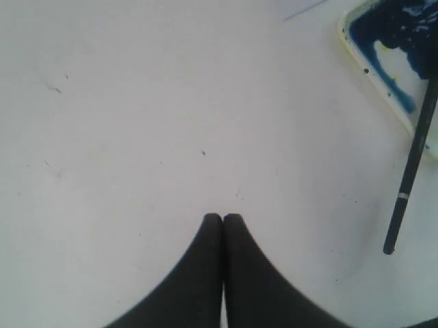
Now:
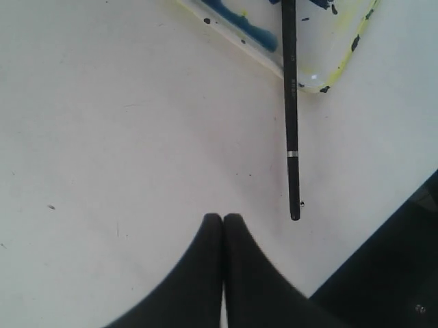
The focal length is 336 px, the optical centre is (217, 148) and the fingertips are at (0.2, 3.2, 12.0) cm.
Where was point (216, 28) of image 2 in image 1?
[371, 78]
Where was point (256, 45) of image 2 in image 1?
[398, 102]
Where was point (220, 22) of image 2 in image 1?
[375, 75]
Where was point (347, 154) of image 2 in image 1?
out of view
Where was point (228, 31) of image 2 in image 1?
[379, 83]
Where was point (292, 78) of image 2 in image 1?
[422, 136]
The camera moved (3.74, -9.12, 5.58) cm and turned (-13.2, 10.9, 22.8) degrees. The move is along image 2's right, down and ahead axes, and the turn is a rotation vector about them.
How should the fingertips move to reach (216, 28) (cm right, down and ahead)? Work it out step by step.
In image 1: (371, 78)
Lens distortion: small
Without the rotation = (371, 78) rotated by (13.2, -10.9, -22.8) degrees = (256, -45)
Parallax in y = -45 - 28 = -73 px
Pixels from centre = -45 - 148 = -193 px
Depth = (focal length · move down - pixels from centre · move ahead) / parallax = (336 · (-9.12) - (-193) · 5.58) / (-73) = (-3064.32 - (-1076.94)) / (-73) = -1987.38 / (-73) = 27.2 cm
Right of the camera = (x - centre x) · depth / focal length = (216 - 217) · 27.2 / 336 = -0.1 cm
Down from the camera = (y - centre y) · depth / focal length = (28 - 148) · 27.2 / 336 = -9.7 cm
Offset = (right, down, depth) - fingertips = (-0.1, -9.7, 27.2) - (0.2, 3.2, 12.0) = (-0.3, -12.9, 15.2) cm
Would closing now pinch that exact spot? no
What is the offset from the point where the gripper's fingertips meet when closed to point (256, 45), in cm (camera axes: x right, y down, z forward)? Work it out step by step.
In image 1: (398, 102)
Lens distortion: small
Without the rotation = (398, 102) rotated by (13.2, -10.9, -22.8) degrees = (288, -29)
Parallax in y = -29 - 45 = -74 px
Pixels from centre = -29 - 148 = -177 px
Depth = (focal length · move down - pixels from centre · move ahead) / parallax = (336 · (-9.12) - (-177) · 5.58) / (-74) = (-3064.32 - (-987.66)) / (-74) = -2076.66 / (-74) = 28.1 cm
Right of the camera = (x - centre x) · depth / focal length = (256 - 217) · 28.1 / 336 = 3.3 cm
Down from the camera = (y - centre y) · depth / focal length = (45 - 148) · 28.1 / 336 = -8.6 cm
Offset = (right, down, depth) - fingertips = (3.3, -8.6, 28.1) - (0.2, 3.2, 12.0) = (3.1, -11.8, 16.1) cm
Would closing now pinch that exact spot? no
